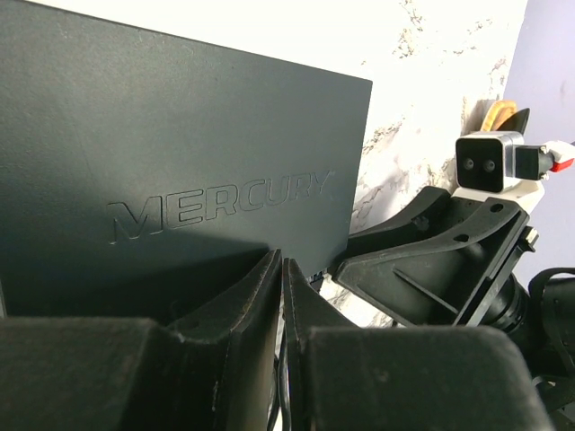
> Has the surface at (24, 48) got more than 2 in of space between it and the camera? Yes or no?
Yes.
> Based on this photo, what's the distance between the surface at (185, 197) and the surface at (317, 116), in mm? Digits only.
70
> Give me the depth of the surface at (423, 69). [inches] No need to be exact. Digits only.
11
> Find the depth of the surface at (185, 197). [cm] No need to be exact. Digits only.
11
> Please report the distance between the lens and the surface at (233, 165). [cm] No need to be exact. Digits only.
12
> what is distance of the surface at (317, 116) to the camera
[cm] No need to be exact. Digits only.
15
